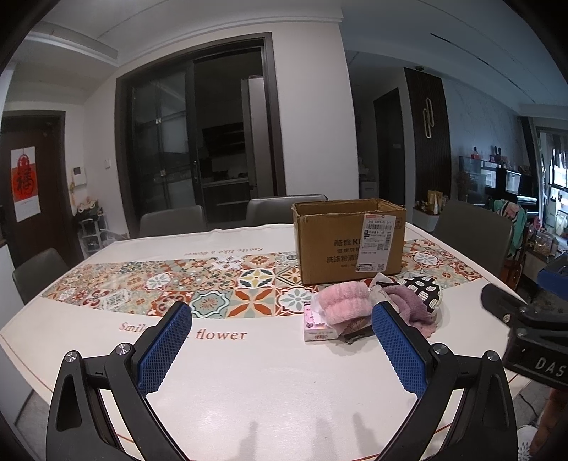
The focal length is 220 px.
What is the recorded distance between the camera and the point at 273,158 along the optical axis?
1.62 m

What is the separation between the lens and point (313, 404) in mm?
202

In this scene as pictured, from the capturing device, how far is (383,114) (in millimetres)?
2818

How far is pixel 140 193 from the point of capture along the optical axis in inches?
69.80

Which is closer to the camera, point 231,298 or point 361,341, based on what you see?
point 361,341

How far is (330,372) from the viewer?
0.24 m

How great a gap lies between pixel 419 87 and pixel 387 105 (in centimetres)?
77.1

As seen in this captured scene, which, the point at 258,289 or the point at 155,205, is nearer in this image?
the point at 258,289

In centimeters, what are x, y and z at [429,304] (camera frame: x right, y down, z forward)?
(23.3, 9.9, 27.6)

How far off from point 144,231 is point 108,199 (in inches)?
51.80

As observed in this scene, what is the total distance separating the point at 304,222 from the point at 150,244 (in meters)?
0.75

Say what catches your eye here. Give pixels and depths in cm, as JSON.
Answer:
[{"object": "box", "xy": [333, 244], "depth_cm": 41.9}, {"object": "table", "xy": [248, 390], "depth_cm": 22.8}]

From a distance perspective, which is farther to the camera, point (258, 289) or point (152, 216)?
point (152, 216)

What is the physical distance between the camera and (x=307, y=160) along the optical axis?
1589 millimetres

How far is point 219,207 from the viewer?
3567mm

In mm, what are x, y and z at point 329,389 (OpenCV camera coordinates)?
(60, 183, 221)

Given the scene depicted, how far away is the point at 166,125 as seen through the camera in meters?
1.56

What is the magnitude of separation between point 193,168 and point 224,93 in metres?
1.62
